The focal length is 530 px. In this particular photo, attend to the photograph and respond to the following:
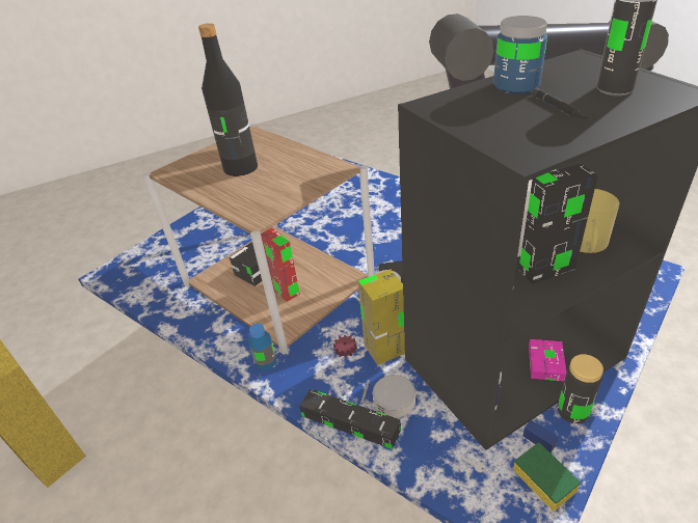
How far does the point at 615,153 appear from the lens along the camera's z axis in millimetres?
926

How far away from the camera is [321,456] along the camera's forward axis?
6.454ft

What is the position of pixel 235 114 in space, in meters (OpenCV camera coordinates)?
(-0.229, -0.298, 1.094)

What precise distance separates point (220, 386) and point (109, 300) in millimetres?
965

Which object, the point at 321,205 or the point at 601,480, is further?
the point at 601,480

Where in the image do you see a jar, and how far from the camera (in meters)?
[580,388], 0.921 meters

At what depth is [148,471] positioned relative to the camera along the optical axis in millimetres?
1991

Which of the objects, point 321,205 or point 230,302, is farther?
point 321,205

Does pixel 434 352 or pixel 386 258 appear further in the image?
pixel 386 258

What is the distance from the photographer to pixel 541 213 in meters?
0.793

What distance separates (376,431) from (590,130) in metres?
0.631

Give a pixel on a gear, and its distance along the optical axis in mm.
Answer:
(345,346), 1175 mm

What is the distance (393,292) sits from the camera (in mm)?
1038

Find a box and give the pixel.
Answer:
(382, 315)

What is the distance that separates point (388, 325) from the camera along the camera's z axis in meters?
1.086

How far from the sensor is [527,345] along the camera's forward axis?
1.140m

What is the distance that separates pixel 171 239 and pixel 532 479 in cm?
95.7

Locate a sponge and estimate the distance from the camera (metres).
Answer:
[546,476], 0.883 metres

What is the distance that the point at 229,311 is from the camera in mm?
1317

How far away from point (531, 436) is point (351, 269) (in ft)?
2.039

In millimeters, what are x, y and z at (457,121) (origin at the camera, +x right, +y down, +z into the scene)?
(151, -194, 729)
